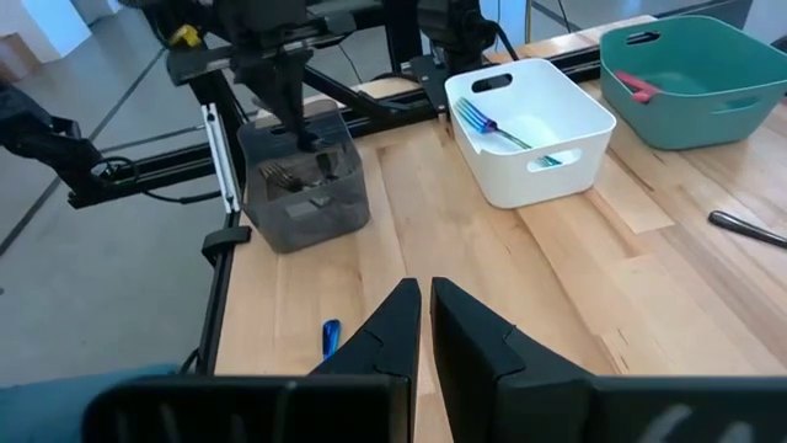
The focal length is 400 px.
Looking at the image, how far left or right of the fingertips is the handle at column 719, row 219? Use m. 0.310 metres right or so.
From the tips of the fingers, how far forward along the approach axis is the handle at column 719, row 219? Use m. Approximately 0.266 metres.
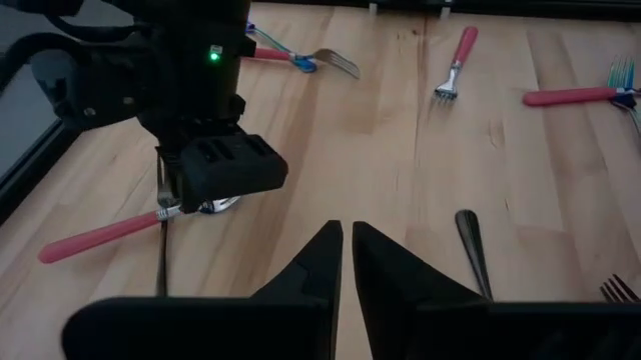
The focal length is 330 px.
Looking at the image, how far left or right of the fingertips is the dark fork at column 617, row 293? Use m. 0.213 metres right or so.
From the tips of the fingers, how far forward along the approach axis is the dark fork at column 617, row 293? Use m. Approximately 0.105 metres.
